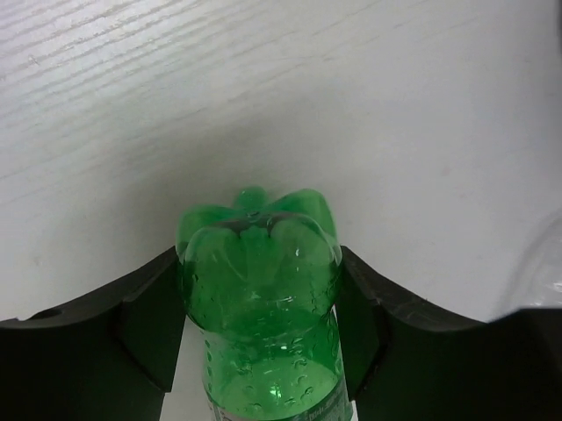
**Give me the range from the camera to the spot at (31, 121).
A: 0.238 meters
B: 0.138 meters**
B

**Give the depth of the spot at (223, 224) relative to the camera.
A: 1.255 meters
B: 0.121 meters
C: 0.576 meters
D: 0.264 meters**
B

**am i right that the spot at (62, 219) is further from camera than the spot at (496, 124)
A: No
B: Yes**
A

